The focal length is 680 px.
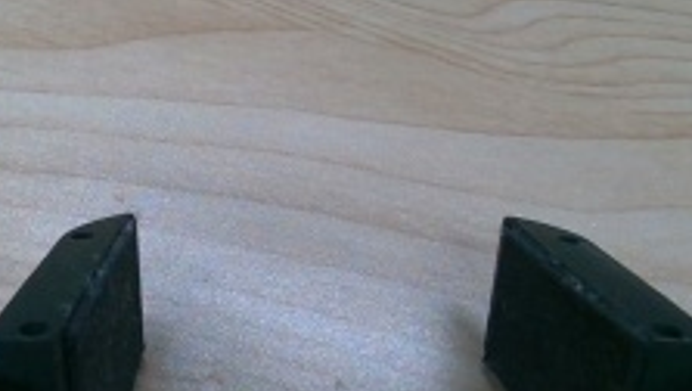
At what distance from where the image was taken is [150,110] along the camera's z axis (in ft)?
0.42

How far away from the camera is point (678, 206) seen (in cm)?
13.1

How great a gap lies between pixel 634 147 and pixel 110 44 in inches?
4.16

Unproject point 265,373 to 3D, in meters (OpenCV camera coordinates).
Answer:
(-0.013, 0.028, 0.104)

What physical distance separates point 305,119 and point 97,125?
0.04 meters

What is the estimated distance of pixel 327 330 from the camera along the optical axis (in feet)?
0.36

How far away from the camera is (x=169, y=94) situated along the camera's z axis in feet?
0.43

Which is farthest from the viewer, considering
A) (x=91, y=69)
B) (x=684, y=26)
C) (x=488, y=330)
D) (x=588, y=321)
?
(x=684, y=26)

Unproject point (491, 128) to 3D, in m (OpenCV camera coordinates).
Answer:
(0.028, -0.013, 0.136)

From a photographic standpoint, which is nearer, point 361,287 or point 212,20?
point 361,287

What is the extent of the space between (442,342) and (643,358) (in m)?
0.04

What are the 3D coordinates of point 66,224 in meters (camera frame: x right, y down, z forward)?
(-0.049, 0.005, 0.114)

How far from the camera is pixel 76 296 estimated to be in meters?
0.07

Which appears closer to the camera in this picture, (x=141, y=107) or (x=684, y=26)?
(x=141, y=107)

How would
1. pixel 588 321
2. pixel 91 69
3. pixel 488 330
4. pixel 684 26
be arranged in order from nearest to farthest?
pixel 588 321, pixel 488 330, pixel 91 69, pixel 684 26

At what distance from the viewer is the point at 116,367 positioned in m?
0.08

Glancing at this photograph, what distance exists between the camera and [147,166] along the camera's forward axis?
0.12 m

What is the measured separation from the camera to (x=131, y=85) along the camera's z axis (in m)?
0.13

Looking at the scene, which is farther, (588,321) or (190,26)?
(190,26)

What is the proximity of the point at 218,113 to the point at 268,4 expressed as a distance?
0.103 ft

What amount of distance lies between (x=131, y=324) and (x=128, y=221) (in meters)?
0.01

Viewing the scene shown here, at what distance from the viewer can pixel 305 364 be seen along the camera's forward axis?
4.16 inches
